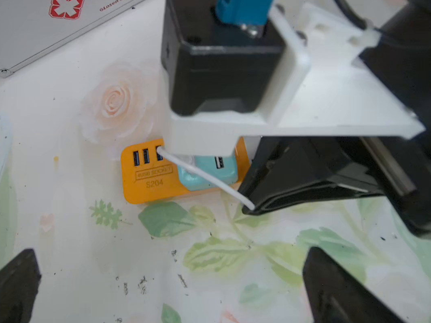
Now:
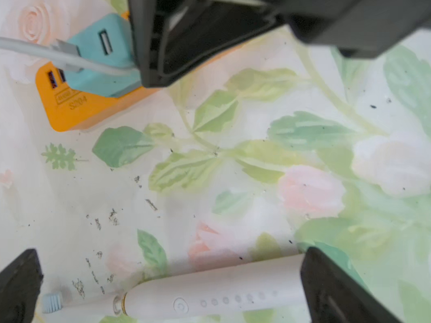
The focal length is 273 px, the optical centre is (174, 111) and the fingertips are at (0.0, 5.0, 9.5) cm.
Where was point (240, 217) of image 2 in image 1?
[263, 312]
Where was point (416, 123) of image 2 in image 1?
[416, 261]
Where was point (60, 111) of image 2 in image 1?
[136, 186]
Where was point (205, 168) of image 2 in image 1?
[238, 258]
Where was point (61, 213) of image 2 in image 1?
[91, 269]
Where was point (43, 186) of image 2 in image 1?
[81, 238]
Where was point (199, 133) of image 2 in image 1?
[238, 224]
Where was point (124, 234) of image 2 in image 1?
[149, 305]
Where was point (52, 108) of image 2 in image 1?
[130, 182]
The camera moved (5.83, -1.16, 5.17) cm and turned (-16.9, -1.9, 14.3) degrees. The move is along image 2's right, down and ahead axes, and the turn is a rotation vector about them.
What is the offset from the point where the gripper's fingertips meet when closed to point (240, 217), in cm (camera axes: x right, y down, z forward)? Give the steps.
In image 1: (263, 312)
Lens distortion: small
Without the rotation = (263, 312) rotated by (16.9, 1.9, -14.3) degrees = (292, 186)
Shift in x = 292 - 240 = 52 px
Pixels from centre = 292 - 174 = 118 px
Depth = (focal length * move right - pixels from centre * move ahead) / shift = (273 * 5.83 - 118 * 5.17) / 52 = (1591.59 - 610.06) / 52 = 981.53 / 52 = 18.9 cm
Right of the camera ≈ 4.5 cm
Down from the camera ≈ 6.8 cm
From the fingertips = (right, down, depth) - fingertips = (4.5, 6.8, 18.9) - (0.0, 5.0, 9.5) = (4.5, 1.8, 9.4) cm
Between the fingers? no
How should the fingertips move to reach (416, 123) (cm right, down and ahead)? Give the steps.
In image 1: (416, 261)
Lens distortion: small, but non-square pixels can throw off triangulation
Depth ≈ 15.9 cm
Right of the camera = (x - centre x) * depth / focal length = (416 - 174) * 15.9 / 273 = 14.1 cm
Down from the camera = (y - centre y) * depth / focal length = (123 - 111) * 15.9 / 273 = 0.7 cm
From the fingertips = (right, down, depth) - fingertips = (14.1, 0.7, 15.9) - (0.0, 5.0, 9.5) = (14.1, -4.3, 6.4) cm
Between the fingers? no
